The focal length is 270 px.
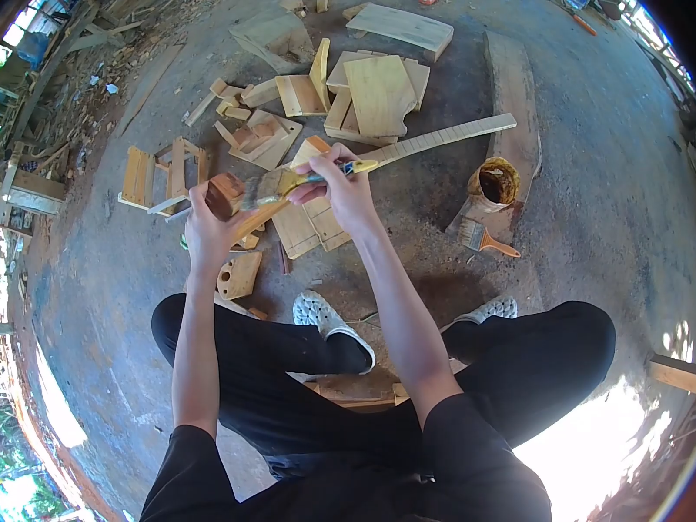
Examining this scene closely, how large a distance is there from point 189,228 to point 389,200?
21.70 inches

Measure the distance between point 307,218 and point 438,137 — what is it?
0.45 m

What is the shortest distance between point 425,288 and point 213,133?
95.7 cm

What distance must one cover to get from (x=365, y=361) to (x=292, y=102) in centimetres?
81.9

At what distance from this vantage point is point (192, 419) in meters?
0.31

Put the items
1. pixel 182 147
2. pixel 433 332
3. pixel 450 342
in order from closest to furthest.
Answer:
pixel 433 332 < pixel 450 342 < pixel 182 147

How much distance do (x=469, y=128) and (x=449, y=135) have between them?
67 mm

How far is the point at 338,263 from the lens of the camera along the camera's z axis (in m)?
0.77

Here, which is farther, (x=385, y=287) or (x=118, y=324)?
(x=118, y=324)

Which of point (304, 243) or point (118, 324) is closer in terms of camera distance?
point (304, 243)

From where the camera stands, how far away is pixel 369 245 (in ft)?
1.26

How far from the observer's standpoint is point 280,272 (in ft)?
2.56

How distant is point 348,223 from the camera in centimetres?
38.0

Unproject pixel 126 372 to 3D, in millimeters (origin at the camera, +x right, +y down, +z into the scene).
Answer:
(-1011, 513, 834)

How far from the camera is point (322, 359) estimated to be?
0.59 meters

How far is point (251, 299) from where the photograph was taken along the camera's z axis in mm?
803

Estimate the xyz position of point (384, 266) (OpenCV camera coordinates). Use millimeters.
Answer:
(53, 8, 383)

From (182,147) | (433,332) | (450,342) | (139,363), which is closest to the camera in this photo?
(433,332)

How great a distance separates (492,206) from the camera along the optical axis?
0.57m

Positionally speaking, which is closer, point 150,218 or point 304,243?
point 304,243

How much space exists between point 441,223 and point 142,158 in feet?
3.27

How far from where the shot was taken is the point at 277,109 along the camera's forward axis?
0.86 meters

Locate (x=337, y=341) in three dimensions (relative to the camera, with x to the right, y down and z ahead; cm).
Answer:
(-2.6, 20.1, 65.1)
